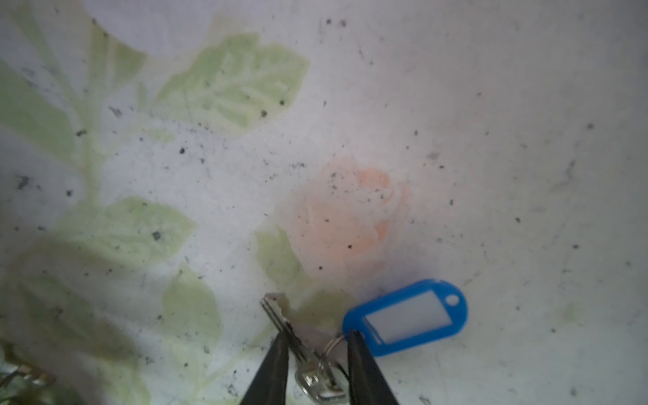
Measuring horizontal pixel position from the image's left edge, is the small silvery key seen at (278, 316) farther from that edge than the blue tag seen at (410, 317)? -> no
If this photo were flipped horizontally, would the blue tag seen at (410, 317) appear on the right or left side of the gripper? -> left
